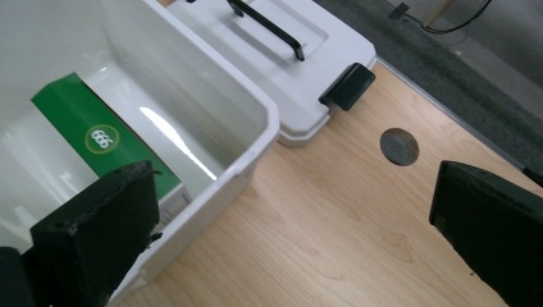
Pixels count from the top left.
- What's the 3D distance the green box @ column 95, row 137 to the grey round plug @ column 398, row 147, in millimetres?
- Close to 306 millimetres.
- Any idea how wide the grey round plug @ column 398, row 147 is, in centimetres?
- Just about 4.7 centimetres.
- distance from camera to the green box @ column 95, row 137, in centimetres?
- It's 14.3 centimetres away.
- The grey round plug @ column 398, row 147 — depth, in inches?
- It's 13.0 inches away.
